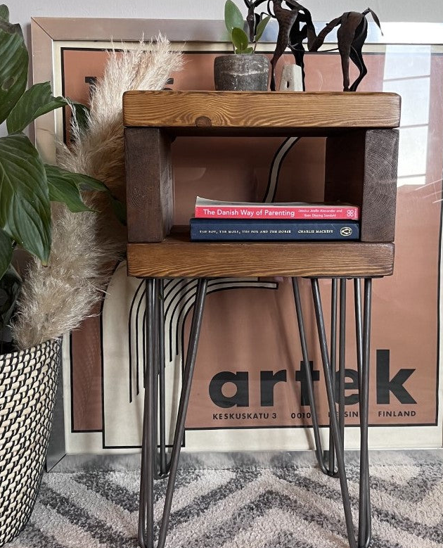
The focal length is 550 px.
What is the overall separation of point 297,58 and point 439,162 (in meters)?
0.43

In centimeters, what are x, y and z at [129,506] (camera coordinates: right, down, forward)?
(-19, 48, 112)

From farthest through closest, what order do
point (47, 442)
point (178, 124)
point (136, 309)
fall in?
point (136, 309) > point (47, 442) > point (178, 124)

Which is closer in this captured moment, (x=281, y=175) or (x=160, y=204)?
(x=160, y=204)

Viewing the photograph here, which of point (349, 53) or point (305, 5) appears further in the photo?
point (305, 5)

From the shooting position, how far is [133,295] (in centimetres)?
127

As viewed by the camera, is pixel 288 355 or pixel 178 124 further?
pixel 288 355

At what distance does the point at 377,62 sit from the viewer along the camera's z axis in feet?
4.03

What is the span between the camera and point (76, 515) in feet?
3.58

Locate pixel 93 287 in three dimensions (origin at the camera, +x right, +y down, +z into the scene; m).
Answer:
(-0.24, 0.03, 1.04)

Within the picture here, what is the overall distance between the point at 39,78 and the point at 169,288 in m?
0.54

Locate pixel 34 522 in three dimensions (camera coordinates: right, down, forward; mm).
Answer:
(-366, 487, 1071)

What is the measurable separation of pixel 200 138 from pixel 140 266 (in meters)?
0.45

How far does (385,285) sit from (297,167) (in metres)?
0.35

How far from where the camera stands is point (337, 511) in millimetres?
1085

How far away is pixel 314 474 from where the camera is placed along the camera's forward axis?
1.24 meters

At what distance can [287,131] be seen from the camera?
107 cm

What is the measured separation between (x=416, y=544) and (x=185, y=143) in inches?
36.9

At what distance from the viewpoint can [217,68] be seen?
1.00m

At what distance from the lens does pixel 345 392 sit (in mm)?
1296

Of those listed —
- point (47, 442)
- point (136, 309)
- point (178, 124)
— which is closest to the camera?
point (178, 124)

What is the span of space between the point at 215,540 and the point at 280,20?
0.94m

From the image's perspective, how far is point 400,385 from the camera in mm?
1299
